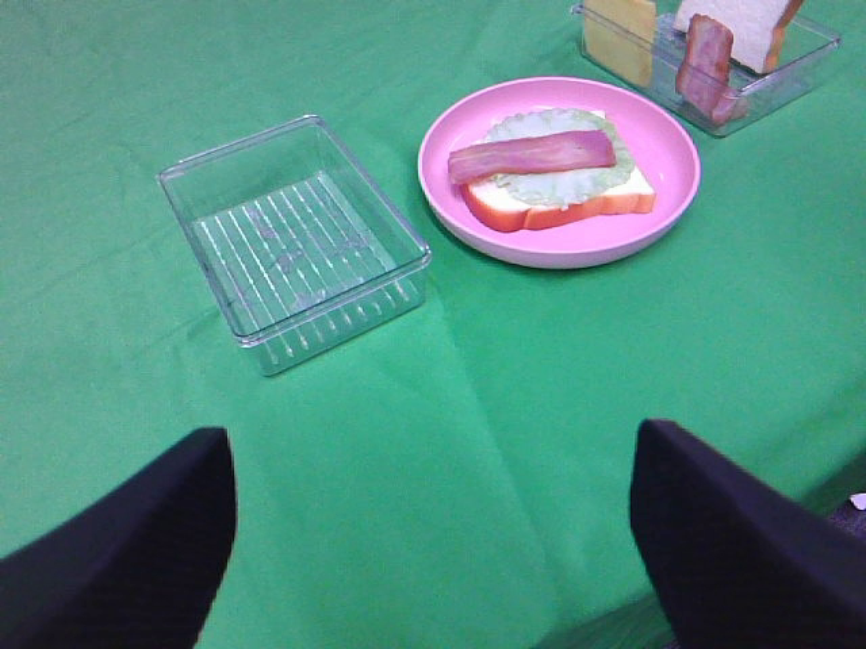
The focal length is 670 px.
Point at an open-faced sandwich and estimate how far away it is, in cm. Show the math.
Pixel: (551, 168)
Endpoints: (452, 183), (631, 155)
Size in pixels = sqrt((631 - 452)^2 + (183 - 155)^2) = 181 px
Real size: about 13.9 cm
Depth = focal length * real size / size in pixels = 670 * 13.9 / 181 = 51.5 cm
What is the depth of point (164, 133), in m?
0.613
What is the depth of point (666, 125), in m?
0.532
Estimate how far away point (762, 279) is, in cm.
46.0
